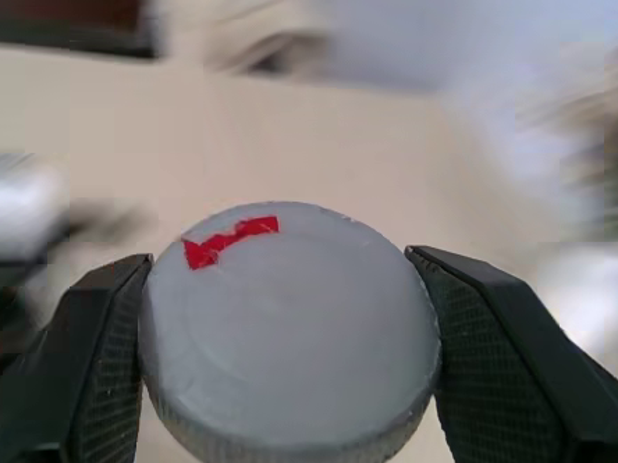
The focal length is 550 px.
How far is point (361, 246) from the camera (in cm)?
9.4
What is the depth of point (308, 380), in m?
0.077
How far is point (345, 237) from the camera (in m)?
0.095
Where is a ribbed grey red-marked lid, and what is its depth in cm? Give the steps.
Position in the image: (290, 341)
Opposite edges: (141, 345), (439, 345)
Apparent size = 439 - 141 = 298 px
Physical size ≈ 4.5 cm
Depth = focal length · physical size / apparent size = 550 · 4.5 / 298 = 8.3 cm
